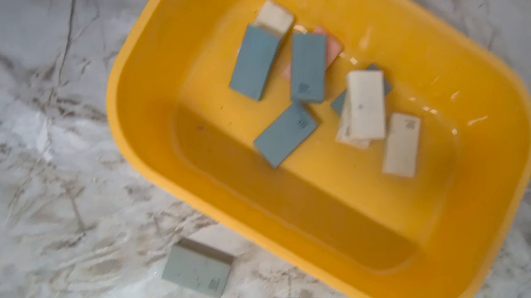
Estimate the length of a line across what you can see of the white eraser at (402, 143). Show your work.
True size ~ 4.4 cm
Opposite edges: (398, 175), (406, 115)
Apparent size = sqrt((406 - 398)**2 + (175 - 115)**2) = 61 px
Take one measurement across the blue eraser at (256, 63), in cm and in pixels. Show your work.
True size ~ 2.5 cm
Opposite edges: (238, 57), (271, 68)
Apparent size = sqrt((271 - 238)**2 + (68 - 57)**2) = 35 px
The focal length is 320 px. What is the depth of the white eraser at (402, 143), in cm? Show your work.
Distance = focal length * true size / apparent size = 320 * 4.4 / 61 = 23.1 cm
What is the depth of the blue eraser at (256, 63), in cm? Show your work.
Distance = focal length * true size / apparent size = 320 * 2.5 / 35 = 22.9 cm
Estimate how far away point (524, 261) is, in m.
0.26
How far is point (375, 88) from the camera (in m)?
0.22
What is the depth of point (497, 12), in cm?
26.9
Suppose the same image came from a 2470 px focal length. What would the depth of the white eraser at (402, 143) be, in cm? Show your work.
Distance = focal length * true size / apparent size = 2470 * 4.4 / 61 = 178.2 cm
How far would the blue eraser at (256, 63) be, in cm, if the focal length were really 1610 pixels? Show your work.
Distance = focal length * true size / apparent size = 1610 * 2.5 / 35 = 115.0 cm
